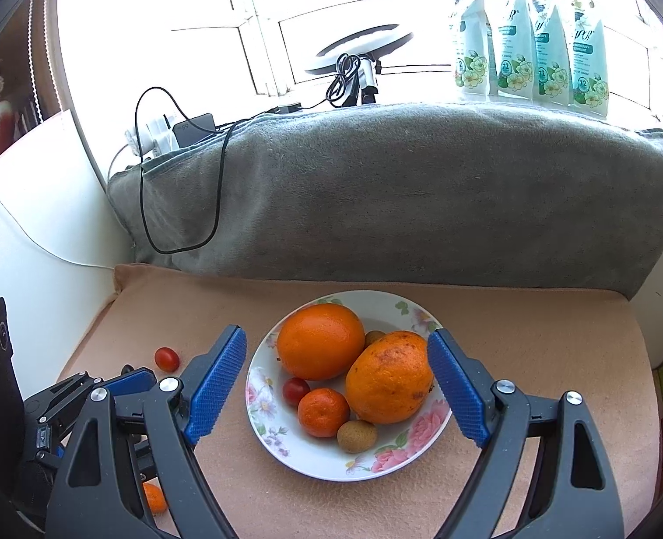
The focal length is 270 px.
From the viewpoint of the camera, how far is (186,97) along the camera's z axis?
56.3cm

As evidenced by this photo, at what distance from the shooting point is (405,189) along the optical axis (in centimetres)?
19.9

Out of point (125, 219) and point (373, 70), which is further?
point (125, 219)

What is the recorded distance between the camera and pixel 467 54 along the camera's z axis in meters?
0.224

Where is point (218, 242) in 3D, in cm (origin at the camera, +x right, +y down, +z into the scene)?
(-13.9, -3.2, 31.0)

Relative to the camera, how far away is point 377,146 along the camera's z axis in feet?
0.595

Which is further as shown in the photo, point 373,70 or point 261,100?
point 261,100

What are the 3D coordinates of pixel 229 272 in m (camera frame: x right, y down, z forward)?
(-0.130, 0.005, 0.328)

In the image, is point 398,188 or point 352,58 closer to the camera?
point 398,188

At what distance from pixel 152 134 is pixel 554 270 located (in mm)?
522

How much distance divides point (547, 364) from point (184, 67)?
96.2 cm

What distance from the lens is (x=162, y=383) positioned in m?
0.069

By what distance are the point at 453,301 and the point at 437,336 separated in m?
0.169

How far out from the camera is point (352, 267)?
10.96 inches

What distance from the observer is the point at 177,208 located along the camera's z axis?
0.284 meters

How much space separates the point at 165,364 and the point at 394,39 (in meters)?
0.574

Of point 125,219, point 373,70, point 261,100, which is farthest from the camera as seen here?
point 261,100

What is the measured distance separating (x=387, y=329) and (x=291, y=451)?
139 mm

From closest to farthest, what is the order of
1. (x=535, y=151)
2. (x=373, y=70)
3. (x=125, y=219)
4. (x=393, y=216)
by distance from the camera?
(x=535, y=151) → (x=393, y=216) → (x=373, y=70) → (x=125, y=219)

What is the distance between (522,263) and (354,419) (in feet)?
0.680

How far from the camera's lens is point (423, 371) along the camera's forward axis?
157mm

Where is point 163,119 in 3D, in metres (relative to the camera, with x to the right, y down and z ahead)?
(-0.252, -0.220, 0.299)

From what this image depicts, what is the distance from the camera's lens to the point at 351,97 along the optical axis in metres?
0.201
